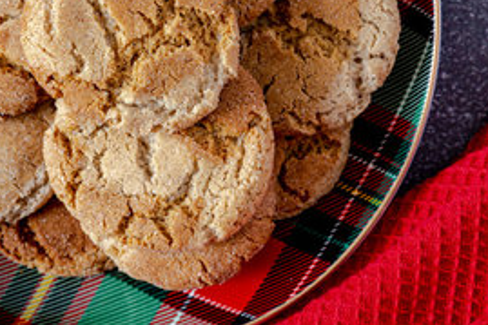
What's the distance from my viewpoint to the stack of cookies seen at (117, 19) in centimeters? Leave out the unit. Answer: 33.9
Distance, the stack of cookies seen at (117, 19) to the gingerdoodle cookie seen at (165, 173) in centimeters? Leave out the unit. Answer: 5.4
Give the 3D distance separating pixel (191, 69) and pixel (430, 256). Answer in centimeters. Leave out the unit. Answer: 12.0
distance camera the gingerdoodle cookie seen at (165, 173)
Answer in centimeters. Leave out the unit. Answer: 35.3
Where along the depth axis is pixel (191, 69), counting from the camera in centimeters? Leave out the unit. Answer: 33.8
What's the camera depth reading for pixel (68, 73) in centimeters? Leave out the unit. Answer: 33.7
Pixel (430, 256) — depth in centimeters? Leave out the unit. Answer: 38.9
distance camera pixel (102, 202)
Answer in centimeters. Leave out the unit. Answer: 35.4
